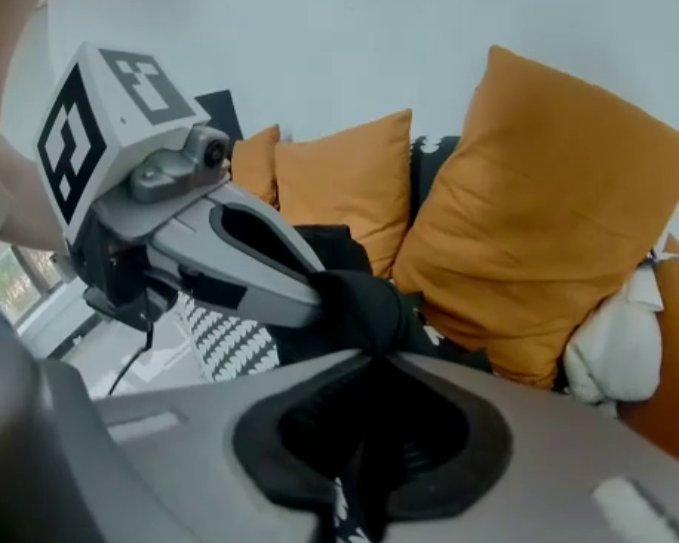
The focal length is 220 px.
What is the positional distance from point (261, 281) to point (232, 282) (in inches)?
0.55

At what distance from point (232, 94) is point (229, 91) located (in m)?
0.059

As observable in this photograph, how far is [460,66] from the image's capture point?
304 mm

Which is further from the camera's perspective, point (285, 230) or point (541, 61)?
point (541, 61)

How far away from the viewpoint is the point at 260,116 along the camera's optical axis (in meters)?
0.944

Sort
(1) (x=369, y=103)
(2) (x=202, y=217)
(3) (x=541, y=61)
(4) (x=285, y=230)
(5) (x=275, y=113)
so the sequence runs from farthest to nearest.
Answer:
(5) (x=275, y=113), (1) (x=369, y=103), (3) (x=541, y=61), (4) (x=285, y=230), (2) (x=202, y=217)

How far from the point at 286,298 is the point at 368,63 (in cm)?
65.3

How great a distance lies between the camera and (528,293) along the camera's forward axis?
25.6cm

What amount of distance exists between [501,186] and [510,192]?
17 millimetres

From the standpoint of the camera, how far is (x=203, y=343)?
0.476 meters

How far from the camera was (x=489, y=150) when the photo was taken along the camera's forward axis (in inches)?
10.32

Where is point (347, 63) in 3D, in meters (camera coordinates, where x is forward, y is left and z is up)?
(0.477, 0.003, 0.585)

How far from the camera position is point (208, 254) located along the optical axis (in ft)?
0.335

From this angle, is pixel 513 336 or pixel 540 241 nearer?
pixel 540 241

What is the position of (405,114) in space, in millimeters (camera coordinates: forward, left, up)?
(376, -126, 321)

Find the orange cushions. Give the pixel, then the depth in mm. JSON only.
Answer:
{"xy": [541, 205], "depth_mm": 221}

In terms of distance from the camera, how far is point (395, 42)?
0.358m

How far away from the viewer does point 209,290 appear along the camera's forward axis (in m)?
0.107
